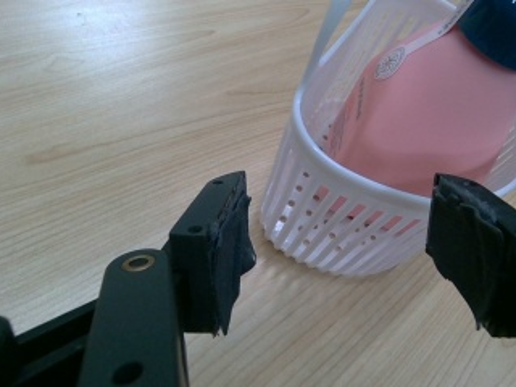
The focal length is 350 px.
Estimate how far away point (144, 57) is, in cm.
22.4
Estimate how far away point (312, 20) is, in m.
0.312
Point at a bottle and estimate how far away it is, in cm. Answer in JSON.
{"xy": [424, 121], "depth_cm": 13.4}
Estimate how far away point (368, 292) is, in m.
0.189
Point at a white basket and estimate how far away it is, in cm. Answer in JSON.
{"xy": [358, 245], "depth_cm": 15.5}
